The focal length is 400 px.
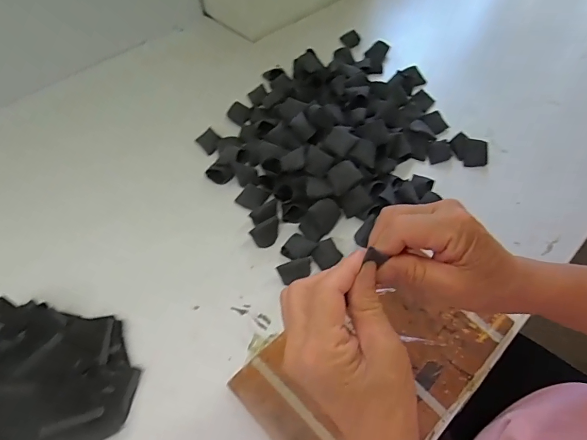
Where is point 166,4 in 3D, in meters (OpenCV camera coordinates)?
(-0.252, -0.435, 0.833)

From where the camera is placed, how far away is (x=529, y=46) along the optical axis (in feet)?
3.882

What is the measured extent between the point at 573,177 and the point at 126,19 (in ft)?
2.881

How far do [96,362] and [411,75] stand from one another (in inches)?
24.91

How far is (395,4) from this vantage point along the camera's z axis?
1.040m

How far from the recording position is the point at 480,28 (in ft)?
3.703

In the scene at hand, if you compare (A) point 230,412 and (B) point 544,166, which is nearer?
(A) point 230,412

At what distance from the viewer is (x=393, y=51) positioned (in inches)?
47.86

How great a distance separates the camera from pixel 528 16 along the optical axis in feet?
3.491

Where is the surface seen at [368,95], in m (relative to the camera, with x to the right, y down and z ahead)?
(0.124, -0.205, 0.648)

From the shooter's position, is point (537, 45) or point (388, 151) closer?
point (388, 151)

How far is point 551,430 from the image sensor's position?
0.992ft

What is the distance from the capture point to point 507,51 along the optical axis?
3.977ft

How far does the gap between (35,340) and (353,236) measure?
371 mm

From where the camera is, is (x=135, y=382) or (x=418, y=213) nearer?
(x=418, y=213)

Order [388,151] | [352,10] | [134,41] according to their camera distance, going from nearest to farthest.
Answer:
[388,151]
[134,41]
[352,10]

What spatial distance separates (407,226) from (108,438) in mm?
370

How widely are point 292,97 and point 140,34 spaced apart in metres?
0.434

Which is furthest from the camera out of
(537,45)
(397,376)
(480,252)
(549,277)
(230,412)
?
(537,45)

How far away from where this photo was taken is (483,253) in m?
0.235

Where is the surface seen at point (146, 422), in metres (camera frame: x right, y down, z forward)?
(-0.148, 0.207, 0.424)

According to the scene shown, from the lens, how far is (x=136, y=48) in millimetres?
892

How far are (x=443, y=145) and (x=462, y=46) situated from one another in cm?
79.3
